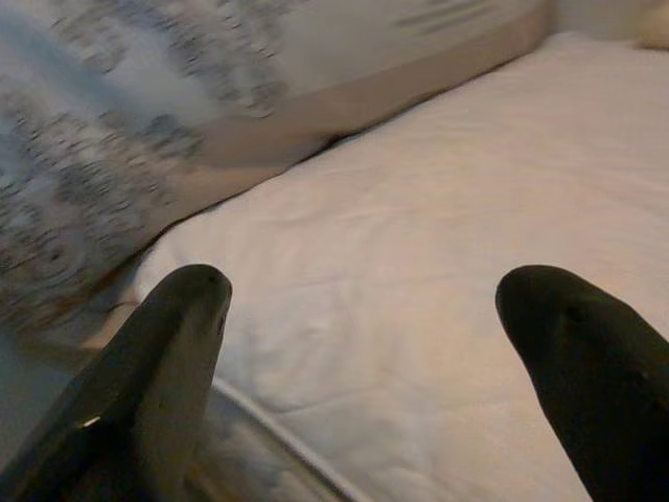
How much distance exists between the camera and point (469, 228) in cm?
41.7

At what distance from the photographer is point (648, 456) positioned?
0.06m

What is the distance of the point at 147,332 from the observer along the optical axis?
0.230 feet

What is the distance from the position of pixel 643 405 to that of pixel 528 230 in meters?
0.37

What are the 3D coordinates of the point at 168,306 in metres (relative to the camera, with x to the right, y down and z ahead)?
(-0.030, 0.011, 0.078)

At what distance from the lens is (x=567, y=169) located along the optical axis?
49.6cm

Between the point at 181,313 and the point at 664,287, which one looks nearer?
the point at 181,313

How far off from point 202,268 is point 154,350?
0.03 metres

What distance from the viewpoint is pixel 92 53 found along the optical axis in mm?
413

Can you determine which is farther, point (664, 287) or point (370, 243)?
point (370, 243)

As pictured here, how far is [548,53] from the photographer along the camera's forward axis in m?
0.93

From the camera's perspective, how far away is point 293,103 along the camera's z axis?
0.54m

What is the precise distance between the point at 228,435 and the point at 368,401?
185 mm

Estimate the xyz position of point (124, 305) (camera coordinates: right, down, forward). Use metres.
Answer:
(-0.226, 0.062, 0.466)

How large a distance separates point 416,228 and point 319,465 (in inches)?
9.24

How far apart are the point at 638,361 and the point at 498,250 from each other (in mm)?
335

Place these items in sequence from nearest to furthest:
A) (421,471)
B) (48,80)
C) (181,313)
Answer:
(181,313) < (421,471) < (48,80)

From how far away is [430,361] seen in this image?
0.29 meters

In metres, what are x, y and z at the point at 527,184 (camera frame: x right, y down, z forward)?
(0.220, -0.072, 0.476)

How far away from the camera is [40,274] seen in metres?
0.40

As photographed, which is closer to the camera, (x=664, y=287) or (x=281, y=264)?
(x=664, y=287)

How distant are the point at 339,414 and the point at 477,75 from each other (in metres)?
0.80

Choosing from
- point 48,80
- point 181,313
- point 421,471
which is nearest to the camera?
point 181,313
